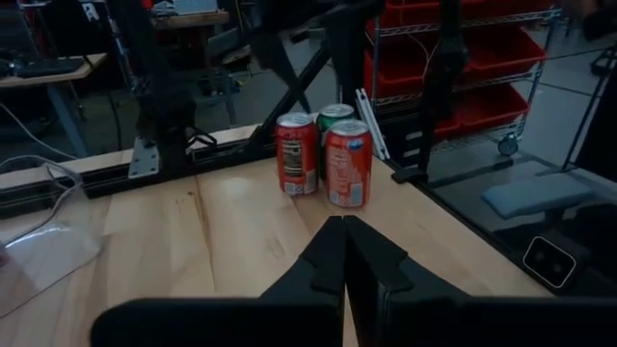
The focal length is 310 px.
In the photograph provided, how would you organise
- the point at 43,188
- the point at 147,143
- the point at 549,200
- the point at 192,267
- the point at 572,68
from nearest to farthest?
1. the point at 192,267
2. the point at 43,188
3. the point at 147,143
4. the point at 549,200
5. the point at 572,68

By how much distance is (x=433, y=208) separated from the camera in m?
0.467

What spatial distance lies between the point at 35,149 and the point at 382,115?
2.985 m

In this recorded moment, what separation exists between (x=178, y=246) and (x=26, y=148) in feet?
9.844

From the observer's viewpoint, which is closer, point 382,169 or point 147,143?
point 382,169

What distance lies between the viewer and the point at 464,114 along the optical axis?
2028mm

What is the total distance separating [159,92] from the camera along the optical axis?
492 millimetres

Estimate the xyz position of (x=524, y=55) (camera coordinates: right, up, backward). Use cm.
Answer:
(132.9, 75.2, -191.7)

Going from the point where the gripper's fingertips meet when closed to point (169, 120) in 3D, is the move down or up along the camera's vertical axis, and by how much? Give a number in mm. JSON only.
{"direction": "up", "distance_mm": 113}

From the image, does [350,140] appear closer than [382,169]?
Yes

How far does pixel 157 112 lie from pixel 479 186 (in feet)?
6.680

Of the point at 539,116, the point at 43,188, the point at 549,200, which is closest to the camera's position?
the point at 43,188

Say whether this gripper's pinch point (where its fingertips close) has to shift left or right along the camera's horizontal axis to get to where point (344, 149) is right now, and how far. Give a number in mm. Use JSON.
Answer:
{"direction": "right", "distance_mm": 35}

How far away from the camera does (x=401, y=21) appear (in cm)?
147.8

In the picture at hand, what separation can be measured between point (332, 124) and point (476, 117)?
1948 mm

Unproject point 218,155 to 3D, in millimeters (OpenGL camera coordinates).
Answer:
(-179, 40, -605)

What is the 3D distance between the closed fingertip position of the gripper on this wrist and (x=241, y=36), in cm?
26.4

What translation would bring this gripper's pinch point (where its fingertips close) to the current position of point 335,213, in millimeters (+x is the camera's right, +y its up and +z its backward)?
(28, -36, -359)

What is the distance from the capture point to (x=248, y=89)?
392.8 centimetres

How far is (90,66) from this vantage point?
1991 mm

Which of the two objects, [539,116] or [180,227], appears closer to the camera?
[180,227]

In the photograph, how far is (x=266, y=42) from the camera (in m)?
0.309

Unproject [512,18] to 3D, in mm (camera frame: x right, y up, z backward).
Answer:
(1175, 919, -1799)

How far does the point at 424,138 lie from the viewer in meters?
0.753

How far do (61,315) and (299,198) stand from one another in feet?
1.072

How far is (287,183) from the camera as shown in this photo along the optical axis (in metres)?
0.489

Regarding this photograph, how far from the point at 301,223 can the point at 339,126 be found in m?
0.148
